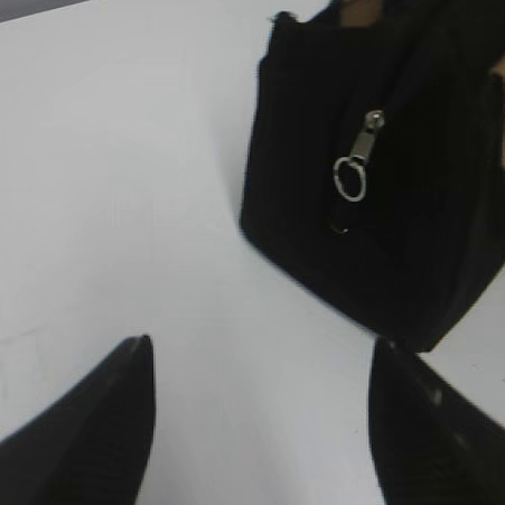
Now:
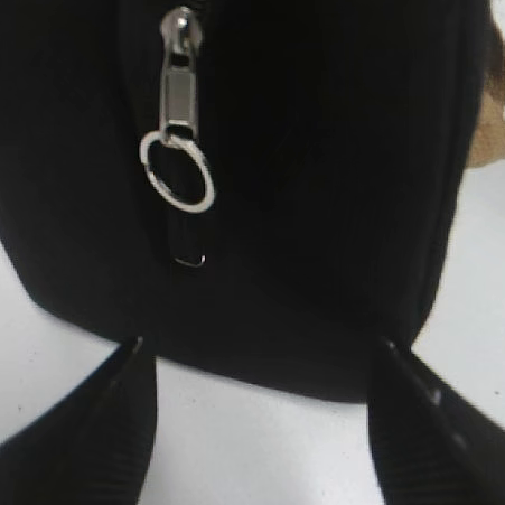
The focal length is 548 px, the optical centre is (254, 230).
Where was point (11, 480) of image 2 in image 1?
on the gripper
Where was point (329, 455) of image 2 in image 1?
hidden
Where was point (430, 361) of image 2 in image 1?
[478, 343]
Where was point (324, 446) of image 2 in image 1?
hidden
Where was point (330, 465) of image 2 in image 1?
hidden
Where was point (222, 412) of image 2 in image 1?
[341, 326]
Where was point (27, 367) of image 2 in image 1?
[242, 266]
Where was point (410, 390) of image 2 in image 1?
on the gripper
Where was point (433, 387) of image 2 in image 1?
on the gripper
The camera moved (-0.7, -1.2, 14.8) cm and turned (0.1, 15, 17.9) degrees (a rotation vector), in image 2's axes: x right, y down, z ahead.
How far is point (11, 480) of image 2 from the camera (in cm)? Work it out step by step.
In image 1: it moves with the camera, so can't triangulate
Estimated depth: about 6.9 cm
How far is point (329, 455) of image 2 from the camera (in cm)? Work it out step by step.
In image 1: hidden, so can't triangulate
Estimated depth: about 19.7 cm
